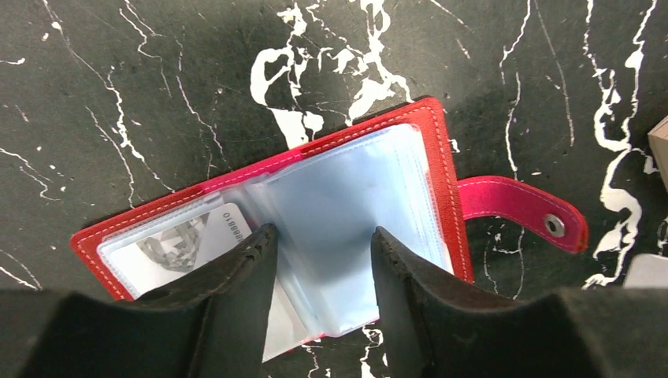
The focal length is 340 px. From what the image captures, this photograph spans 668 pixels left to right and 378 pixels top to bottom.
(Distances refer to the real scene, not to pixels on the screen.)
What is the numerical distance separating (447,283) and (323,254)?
2.77 inches

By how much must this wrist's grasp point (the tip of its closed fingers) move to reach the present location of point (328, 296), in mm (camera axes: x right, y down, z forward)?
(3, 31, 10)

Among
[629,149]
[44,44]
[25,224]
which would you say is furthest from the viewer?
[629,149]

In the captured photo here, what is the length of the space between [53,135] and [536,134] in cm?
19.3

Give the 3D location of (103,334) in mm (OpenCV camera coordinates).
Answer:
(-27, 17, 41)

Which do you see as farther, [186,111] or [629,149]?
[629,149]

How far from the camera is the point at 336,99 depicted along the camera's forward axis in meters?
0.130

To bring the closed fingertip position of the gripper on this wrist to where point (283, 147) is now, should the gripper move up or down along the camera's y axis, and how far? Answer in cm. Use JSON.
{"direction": "up", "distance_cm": 3.5}

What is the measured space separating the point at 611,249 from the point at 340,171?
16.7cm

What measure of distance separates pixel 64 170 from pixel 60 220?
23 mm

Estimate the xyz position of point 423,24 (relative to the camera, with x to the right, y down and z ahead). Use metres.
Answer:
(0.035, -0.060, 0.122)

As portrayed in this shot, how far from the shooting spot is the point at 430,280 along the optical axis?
0.283ft

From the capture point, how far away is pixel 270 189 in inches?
5.21

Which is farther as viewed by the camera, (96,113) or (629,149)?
(629,149)

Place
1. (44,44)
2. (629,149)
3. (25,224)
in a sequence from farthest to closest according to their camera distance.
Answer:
(629,149), (25,224), (44,44)

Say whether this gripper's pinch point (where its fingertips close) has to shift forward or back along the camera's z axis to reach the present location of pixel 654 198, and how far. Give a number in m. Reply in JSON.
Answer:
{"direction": "forward", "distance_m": 0.025}

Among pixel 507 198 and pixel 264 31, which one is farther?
pixel 507 198

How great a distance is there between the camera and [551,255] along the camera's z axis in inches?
7.20

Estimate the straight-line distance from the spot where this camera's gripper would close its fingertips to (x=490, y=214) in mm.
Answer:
80

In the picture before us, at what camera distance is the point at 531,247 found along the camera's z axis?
178 mm

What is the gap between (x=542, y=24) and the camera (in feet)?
0.419

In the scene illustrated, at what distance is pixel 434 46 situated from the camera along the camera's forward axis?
12.6cm

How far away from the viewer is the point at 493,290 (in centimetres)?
18.9

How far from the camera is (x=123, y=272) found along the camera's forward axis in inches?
5.45

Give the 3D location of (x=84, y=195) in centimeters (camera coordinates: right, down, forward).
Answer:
(-9.6, 0.1, 13.3)

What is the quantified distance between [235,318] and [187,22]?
0.095 metres

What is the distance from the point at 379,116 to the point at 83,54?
105 millimetres
